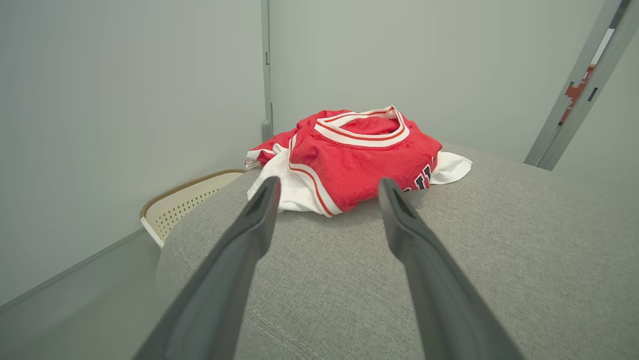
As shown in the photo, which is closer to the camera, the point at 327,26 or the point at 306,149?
the point at 306,149

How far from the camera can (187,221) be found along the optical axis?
0.987 ft

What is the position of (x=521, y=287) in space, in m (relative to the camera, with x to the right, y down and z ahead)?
(0.190, 0.108, 0.221)

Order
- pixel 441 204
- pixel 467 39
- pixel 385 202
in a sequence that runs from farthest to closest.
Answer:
pixel 467 39, pixel 441 204, pixel 385 202

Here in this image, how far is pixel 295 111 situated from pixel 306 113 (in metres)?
0.06

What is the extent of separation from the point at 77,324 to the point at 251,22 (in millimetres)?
856

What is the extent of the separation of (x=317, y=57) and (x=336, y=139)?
720 millimetres

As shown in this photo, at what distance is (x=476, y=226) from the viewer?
0.922ft

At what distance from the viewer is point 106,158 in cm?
48.3

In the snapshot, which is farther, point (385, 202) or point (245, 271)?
point (385, 202)

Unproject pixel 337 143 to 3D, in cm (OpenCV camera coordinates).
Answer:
(2.2, -3.6, 30.0)

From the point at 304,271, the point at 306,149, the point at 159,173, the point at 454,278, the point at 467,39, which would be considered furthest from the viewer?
the point at 467,39

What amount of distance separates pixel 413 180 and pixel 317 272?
0.471 feet

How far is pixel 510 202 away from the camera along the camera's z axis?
31.8 cm

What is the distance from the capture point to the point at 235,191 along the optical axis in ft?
1.11

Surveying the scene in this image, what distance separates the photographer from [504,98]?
67.5 cm

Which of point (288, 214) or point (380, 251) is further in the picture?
point (288, 214)

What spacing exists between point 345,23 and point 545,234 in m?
0.80

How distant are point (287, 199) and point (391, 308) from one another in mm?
150

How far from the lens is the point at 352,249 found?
253mm

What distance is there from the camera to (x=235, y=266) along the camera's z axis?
6.7 cm

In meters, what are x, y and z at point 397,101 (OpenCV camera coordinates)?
(0.267, -0.240, 0.827)

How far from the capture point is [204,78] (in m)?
0.61
